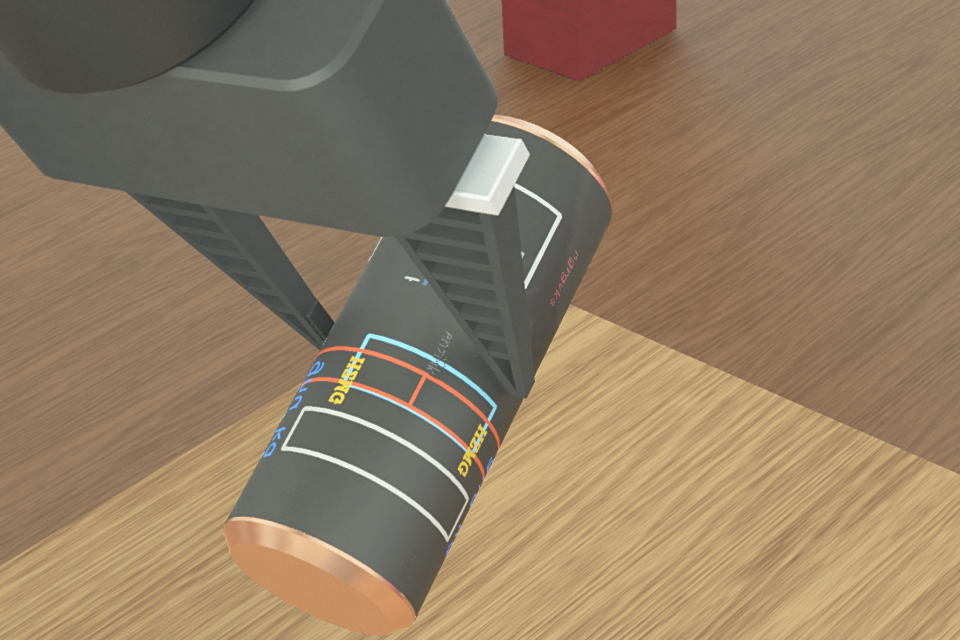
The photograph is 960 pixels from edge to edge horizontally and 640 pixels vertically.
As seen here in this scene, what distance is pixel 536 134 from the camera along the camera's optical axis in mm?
514

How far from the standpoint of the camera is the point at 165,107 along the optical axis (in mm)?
396

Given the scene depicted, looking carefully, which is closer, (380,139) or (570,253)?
(380,139)

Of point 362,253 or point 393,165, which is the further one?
point 362,253

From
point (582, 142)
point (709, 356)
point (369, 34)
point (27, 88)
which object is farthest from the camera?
point (582, 142)

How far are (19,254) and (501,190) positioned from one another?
252.9 cm

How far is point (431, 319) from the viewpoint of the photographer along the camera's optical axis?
48.9 cm

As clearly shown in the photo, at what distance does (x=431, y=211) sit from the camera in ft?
1.312

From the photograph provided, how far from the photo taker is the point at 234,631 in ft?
2.849

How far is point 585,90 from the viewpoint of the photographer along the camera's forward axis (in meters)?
3.203

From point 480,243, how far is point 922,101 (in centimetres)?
279.6

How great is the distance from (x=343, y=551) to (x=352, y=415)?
0.035 meters

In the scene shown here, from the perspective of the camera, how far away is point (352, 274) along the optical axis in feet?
9.021

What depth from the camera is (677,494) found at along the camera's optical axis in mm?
936

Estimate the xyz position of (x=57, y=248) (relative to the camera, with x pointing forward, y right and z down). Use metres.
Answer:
(2.851, -0.615, -0.104)

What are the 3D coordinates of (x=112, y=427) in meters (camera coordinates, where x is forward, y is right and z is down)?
(2.465, -0.463, 0.135)

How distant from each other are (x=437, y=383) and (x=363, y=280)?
0.132ft
